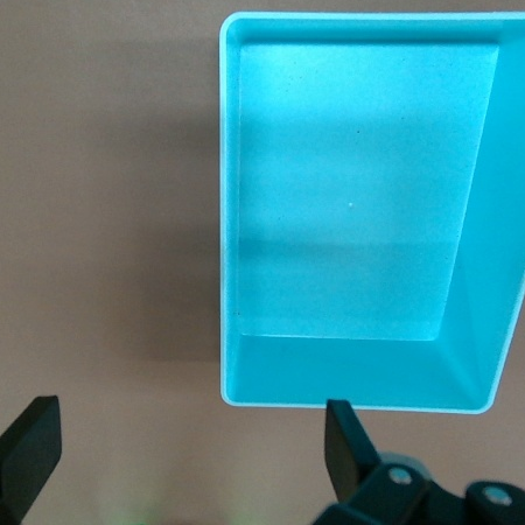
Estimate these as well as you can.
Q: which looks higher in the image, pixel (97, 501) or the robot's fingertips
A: the robot's fingertips
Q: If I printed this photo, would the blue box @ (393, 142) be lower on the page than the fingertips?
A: no
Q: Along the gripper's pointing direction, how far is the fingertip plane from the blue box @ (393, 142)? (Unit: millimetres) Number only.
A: 261
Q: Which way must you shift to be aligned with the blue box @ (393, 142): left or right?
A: right
